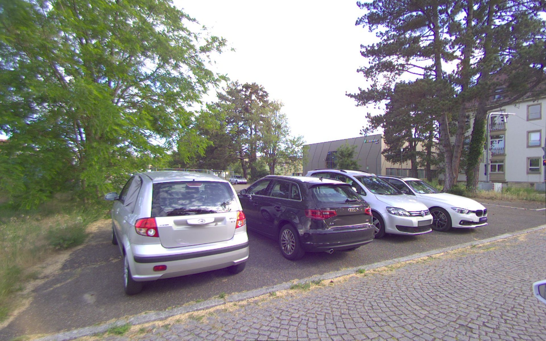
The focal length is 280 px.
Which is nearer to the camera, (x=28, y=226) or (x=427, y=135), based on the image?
(x=28, y=226)

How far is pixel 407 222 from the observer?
6.40m

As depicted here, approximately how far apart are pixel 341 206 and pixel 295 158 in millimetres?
42642

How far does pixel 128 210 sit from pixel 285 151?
142 feet

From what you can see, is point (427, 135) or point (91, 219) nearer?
point (91, 219)

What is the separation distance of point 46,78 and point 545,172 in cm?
5060

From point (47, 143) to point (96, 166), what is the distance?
1309mm

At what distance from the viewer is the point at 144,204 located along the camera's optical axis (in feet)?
10.8

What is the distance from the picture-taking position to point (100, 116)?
540 centimetres

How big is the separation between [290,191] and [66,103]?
173 inches

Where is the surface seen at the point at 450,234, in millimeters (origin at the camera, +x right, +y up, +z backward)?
(4703, -1579, -7501)

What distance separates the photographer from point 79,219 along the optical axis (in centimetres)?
629

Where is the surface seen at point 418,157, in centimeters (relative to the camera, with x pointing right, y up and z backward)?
(2143, 222, -4191)

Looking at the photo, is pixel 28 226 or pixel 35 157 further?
pixel 35 157

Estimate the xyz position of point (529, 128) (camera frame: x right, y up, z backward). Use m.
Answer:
(34.51, 5.83, -38.03)

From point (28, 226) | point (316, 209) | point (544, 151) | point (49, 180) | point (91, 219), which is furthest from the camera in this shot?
point (544, 151)

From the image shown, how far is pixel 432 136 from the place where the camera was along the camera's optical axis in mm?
41588

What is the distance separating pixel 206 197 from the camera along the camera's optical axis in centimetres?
507

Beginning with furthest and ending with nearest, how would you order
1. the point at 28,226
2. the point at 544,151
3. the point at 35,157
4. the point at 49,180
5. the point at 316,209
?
the point at 544,151 → the point at 49,180 → the point at 35,157 → the point at 28,226 → the point at 316,209

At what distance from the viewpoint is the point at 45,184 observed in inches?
274

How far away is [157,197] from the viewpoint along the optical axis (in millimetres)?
3737

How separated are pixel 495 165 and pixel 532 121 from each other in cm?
883

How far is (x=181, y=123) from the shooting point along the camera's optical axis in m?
8.26
